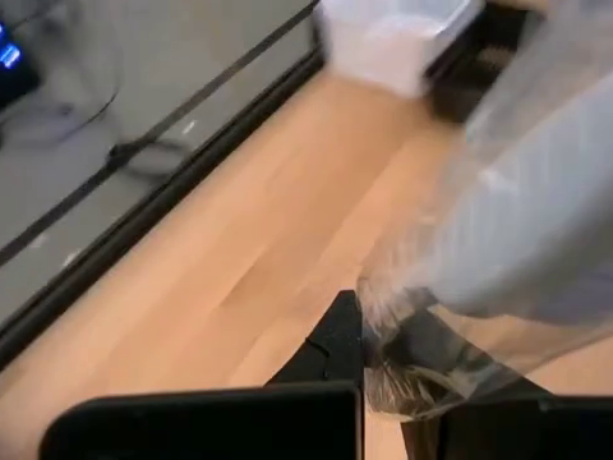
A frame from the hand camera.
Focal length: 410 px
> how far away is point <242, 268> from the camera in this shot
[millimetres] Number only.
373
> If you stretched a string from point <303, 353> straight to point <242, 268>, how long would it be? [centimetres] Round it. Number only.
31
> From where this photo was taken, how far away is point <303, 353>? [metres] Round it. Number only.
0.07
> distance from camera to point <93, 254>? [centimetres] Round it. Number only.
38
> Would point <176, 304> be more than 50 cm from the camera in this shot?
no
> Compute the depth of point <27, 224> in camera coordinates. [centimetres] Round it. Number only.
156
